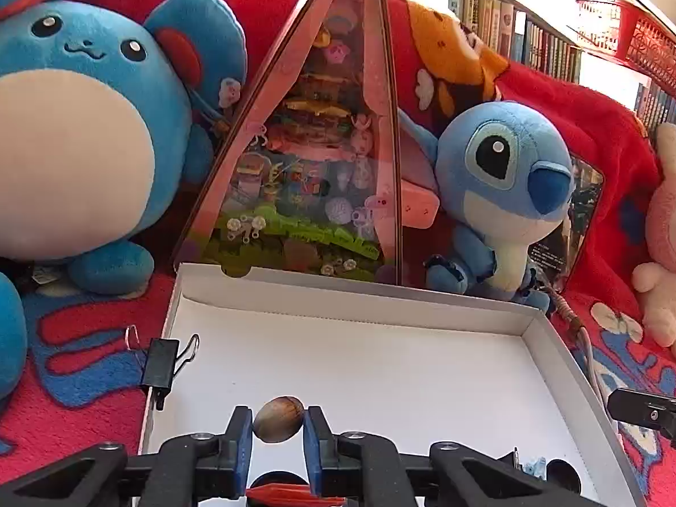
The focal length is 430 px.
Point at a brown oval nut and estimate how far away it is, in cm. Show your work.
Pixel: (277, 422)
Endpoints: (260, 439), (298, 400)
Size in the image = √((298 − 260)² + (439 − 400)²) = 54 px
Physical size ≈ 2.1 cm
Depth = focal length × physical size / size in the image = 430 × 2.1 / 54 = 16.7 cm
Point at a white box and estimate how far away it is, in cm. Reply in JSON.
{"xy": [417, 367], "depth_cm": 29.2}
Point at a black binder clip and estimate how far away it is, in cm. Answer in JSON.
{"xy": [163, 364], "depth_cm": 20.8}
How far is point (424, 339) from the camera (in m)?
0.316
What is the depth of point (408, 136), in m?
0.329
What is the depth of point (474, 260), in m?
0.339
